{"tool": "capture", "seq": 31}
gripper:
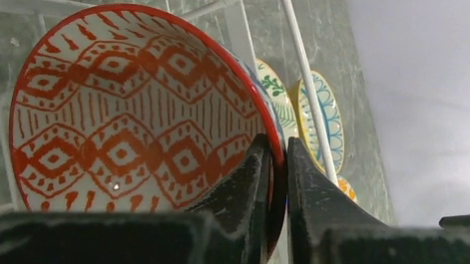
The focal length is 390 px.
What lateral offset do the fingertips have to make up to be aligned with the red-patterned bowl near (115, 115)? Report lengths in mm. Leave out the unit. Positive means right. -76
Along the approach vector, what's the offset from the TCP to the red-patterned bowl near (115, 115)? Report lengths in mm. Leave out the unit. 22
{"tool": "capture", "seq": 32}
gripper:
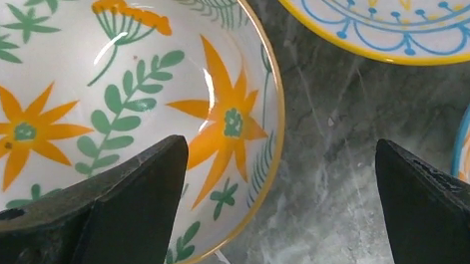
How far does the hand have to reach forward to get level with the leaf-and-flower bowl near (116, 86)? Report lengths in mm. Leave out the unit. 38
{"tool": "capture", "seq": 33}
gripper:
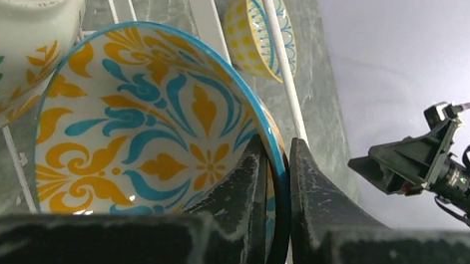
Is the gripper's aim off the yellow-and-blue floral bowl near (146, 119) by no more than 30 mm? Nope.
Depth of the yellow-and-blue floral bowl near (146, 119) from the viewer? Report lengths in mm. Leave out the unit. 167
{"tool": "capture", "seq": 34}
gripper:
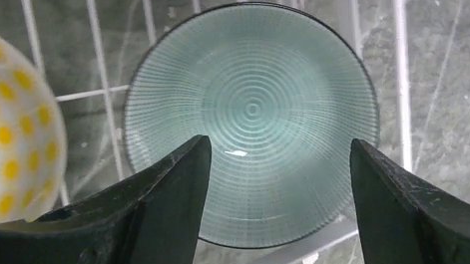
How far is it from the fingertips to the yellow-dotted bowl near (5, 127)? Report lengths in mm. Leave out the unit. 101
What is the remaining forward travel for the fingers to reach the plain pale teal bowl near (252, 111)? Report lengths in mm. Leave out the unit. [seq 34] 46
